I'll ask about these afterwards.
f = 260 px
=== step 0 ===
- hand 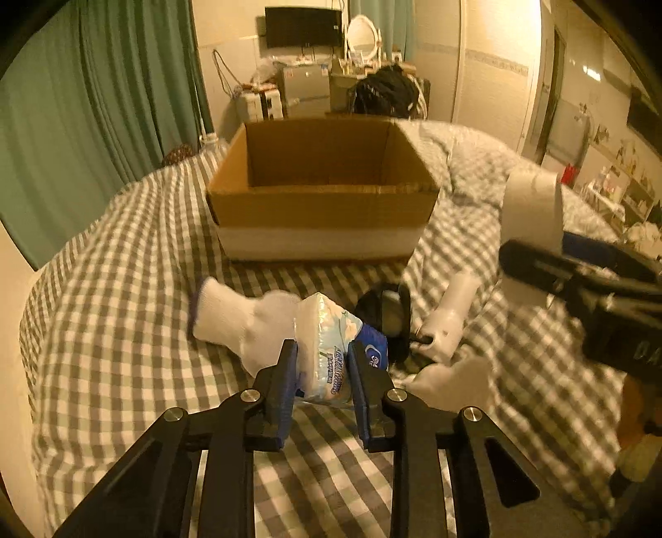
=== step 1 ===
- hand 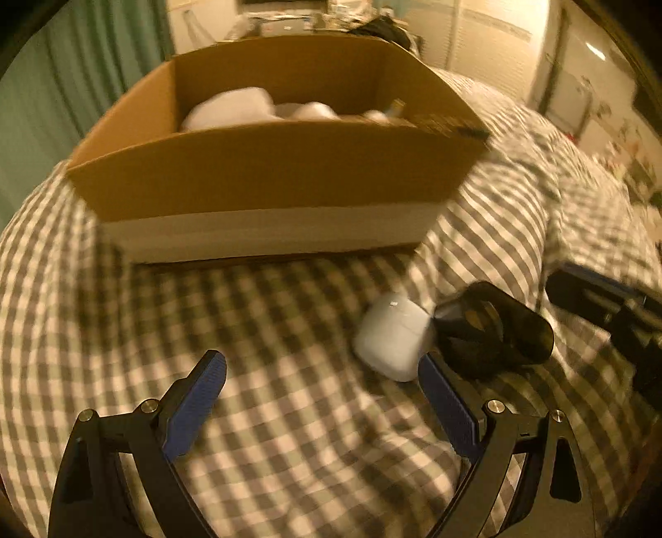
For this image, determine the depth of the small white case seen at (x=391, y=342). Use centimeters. 13.6 centimetres
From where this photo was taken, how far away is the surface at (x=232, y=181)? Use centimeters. 9.7 centimetres
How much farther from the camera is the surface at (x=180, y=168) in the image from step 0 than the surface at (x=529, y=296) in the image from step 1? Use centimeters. 27.8 centimetres
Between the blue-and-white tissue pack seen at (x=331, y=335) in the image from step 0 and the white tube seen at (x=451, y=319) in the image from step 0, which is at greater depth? the white tube
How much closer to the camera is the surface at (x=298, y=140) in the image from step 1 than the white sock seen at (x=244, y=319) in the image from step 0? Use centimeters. 12.1 centimetres
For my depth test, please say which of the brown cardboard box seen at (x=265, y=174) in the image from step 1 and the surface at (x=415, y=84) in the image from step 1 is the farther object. the surface at (x=415, y=84) in the image from step 1
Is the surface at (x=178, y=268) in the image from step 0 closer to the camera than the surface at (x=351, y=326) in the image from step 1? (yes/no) no
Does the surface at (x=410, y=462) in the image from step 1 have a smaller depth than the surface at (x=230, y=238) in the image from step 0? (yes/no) yes
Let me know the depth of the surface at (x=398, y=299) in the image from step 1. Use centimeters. 14.8 centimetres
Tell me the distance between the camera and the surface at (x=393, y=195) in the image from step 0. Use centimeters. 21.7 centimetres
